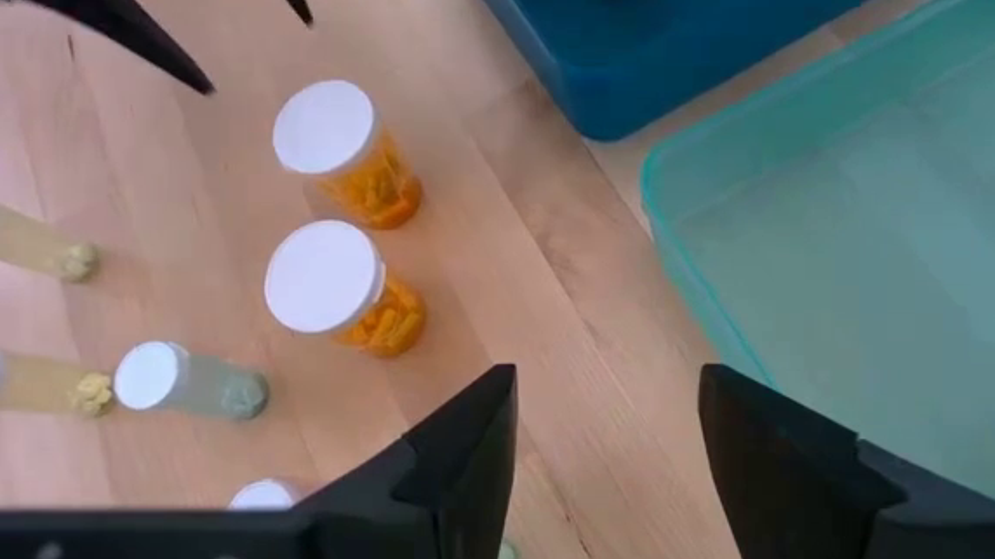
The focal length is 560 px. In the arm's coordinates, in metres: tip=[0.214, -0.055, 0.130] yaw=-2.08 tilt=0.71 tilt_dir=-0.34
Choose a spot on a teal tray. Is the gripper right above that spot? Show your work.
Teal tray: pixel (879, 206)
Going straight down, the gripper lands at: (625, 445)
Gap right in the image ~ 0.117 m
Gap up in the image ~ 0.103 m
Image right, in the arm's axes = (cos(yaw), sin(yaw)) = (cos(-2.08), sin(-2.08)) = (-0.487, -0.873)
Image up, in the arm's axes = (-sin(yaw), cos(yaw)) = (0.873, -0.487)
Move = gap right * image right + gap up * image up = 0.117 * (-0.487, -0.873) + 0.103 * (0.873, -0.487) = (0.033, -0.152) m
Target = tip + move = (0.214, -0.055) + (0.033, -0.152) = (0.247, -0.207) m
Distance to move = sqrt(0.033**2 + (-0.152)**2) = 0.156 m
Lined up (within 0.02 m)? 0.156 >= 0.02, so no
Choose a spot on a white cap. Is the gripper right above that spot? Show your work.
White cap: pixel (327, 272)
Going straight down, the gripper lands at: (625, 445)
Gap right in the image ~ -0.103 m
Gap up in the image ~ 0.056 m
Image right, in the arm's axes = (cos(yaw), sin(yaw)) = (cos(-2.08), sin(-2.08)) = (-0.487, -0.873)
Image up, in the arm's axes = (-sin(yaw), cos(yaw)) = (0.873, -0.487)
Move = gap right * image right + gap up * image up = -0.103 * (-0.487, -0.873) + 0.056 * (0.873, -0.487) = (0.099, 0.063) m
Target = tip + move = (0.214, -0.055) + (0.099, 0.063) = (0.313, 0.008) m
Distance to move = sqrt(0.099**2 + 0.063**2) = 0.117 m
Lined up (within 0.02 m)? 0.117 >= 0.02, so no
